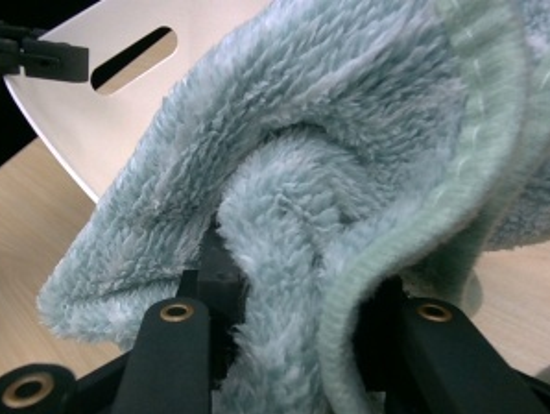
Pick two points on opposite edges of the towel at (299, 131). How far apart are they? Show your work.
Actual span ≈ 6.4 cm
Opposite edges: (208, 53), (466, 274)
Span in the image = √((466 − 208)² + (274 − 53)²) = 340 px
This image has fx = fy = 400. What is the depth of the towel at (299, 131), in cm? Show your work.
Distance from the camera = focal length × actual span / span in the image = 400 × 6.4 / 340 = 7.5 cm
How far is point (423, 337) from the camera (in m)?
0.06
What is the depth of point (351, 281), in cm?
7.1
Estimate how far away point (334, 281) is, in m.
0.07
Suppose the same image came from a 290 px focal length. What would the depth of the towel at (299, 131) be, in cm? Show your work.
Distance from the camera = focal length × actual span / span in the image = 290 × 6.4 / 340 = 5.5 cm
